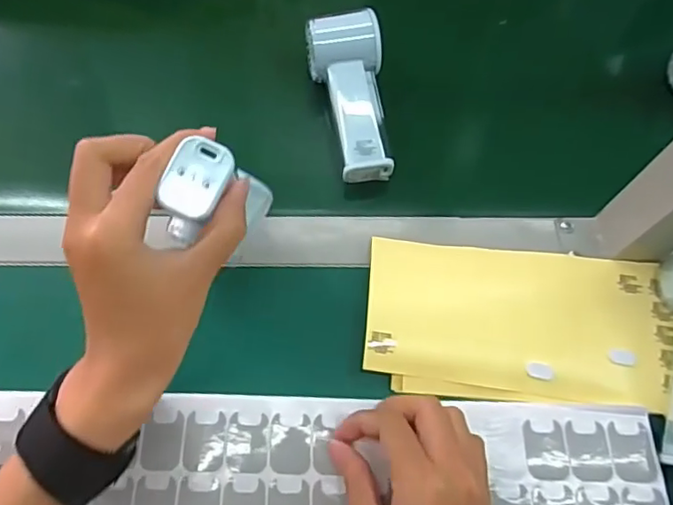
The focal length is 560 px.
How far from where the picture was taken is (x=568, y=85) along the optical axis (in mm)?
802

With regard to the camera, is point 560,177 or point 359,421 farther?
point 560,177

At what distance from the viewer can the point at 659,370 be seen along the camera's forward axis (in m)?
0.404

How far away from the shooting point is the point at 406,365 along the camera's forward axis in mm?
392

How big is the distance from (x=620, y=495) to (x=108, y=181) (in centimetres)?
35.0

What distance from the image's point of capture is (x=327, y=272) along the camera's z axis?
0.451 meters

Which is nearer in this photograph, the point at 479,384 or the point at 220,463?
the point at 220,463

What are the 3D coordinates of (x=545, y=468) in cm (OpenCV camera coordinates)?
(12.8, 13.1, 37.2)

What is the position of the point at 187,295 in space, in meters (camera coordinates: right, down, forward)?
(-0.076, 0.021, 0.283)

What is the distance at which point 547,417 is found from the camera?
383 millimetres

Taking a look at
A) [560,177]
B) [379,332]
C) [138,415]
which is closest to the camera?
[138,415]

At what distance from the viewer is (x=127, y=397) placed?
0.915 ft

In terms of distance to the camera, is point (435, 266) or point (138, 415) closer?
point (138, 415)

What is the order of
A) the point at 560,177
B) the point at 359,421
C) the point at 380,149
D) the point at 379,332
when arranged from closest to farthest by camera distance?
the point at 359,421
the point at 379,332
the point at 380,149
the point at 560,177

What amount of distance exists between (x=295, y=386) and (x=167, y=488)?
0.126 m

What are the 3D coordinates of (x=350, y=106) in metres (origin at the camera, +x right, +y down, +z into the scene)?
(0.011, -0.120, 0.451)

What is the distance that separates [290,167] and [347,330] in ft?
2.482

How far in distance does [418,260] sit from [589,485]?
6.71 inches

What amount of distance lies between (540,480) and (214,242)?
0.824 ft

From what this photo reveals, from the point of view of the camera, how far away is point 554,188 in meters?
0.856

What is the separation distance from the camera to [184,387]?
0.430 metres

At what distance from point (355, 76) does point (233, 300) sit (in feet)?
0.689

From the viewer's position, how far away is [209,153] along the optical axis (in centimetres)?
27.3
